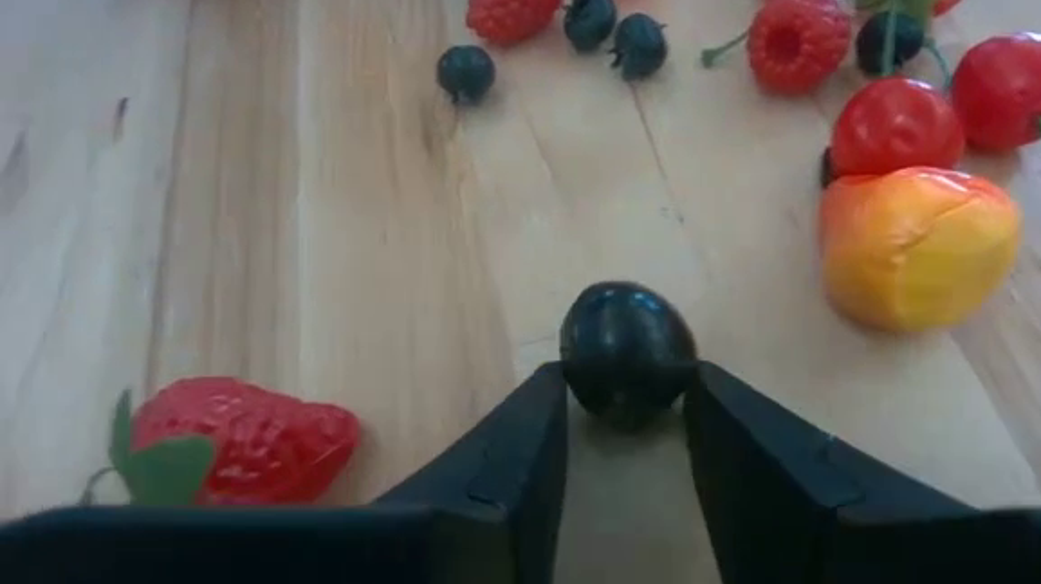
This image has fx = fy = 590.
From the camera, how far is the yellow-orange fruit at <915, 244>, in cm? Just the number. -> 9.7
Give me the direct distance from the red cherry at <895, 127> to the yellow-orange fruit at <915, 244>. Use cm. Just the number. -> 3.5
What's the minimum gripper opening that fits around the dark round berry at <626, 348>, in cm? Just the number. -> 2.4
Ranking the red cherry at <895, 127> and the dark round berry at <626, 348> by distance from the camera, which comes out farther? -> red cherry
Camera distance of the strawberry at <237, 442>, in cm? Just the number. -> 8.8
